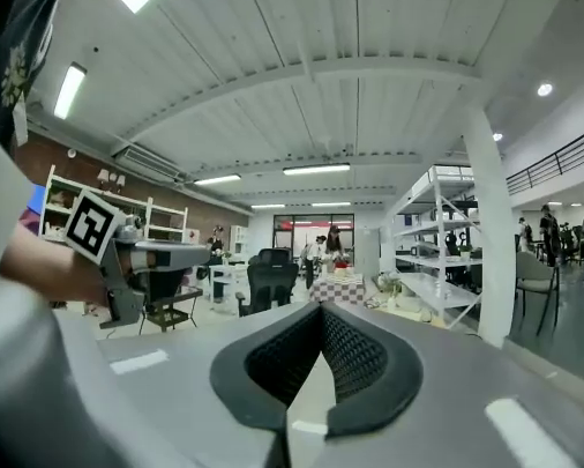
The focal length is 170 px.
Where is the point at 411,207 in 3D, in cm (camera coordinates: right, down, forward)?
(195.9, -40.6, 242.1)

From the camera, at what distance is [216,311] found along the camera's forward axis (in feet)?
9.752

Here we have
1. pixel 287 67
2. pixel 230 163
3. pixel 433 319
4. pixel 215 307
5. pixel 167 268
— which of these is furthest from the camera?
pixel 230 163

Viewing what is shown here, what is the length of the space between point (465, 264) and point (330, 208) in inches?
148.69

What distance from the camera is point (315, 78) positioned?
47.00 inches

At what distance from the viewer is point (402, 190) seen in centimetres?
394.2

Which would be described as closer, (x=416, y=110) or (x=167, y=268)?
(x=167, y=268)

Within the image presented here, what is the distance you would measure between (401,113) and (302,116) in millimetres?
1328

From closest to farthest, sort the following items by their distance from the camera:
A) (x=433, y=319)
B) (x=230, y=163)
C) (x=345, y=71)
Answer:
(x=433, y=319) < (x=345, y=71) < (x=230, y=163)

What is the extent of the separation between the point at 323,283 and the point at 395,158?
2.528 meters

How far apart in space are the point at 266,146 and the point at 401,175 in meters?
3.175

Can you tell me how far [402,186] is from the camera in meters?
3.848

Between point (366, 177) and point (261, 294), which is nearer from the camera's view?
point (261, 294)

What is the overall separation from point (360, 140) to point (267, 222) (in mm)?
3745

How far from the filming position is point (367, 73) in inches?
40.97

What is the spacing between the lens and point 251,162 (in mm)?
3469

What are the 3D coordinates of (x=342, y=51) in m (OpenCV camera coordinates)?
(0.381, -1.623, 1.018)

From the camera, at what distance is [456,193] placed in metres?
1.579

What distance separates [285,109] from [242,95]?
2.118 feet

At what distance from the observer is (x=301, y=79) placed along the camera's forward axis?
1227 mm

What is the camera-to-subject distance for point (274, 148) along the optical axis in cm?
289.8

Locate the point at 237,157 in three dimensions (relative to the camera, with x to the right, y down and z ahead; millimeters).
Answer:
(-1142, -1500, 3291)

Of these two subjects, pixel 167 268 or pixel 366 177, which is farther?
pixel 366 177
